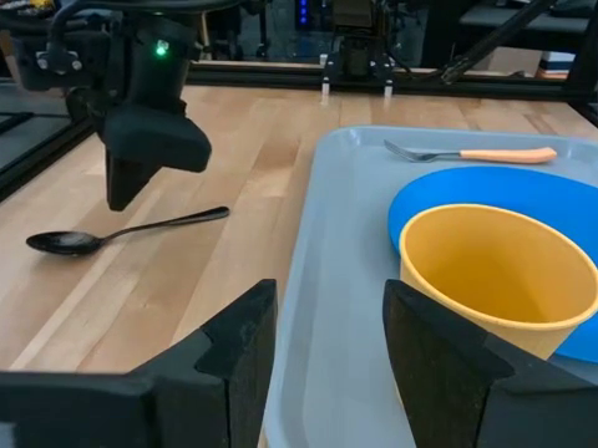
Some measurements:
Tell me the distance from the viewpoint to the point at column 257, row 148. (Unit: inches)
Looks like 20.3 in.
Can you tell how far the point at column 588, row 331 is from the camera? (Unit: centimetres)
About 26.7 cm.
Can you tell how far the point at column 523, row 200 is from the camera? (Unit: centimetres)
Estimated at 39.6 cm.
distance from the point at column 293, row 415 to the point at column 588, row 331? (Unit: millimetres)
Roughly 206 mm.
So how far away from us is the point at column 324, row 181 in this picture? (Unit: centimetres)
I'd say 42.3 cm.
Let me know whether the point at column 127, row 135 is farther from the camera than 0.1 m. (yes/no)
Yes.
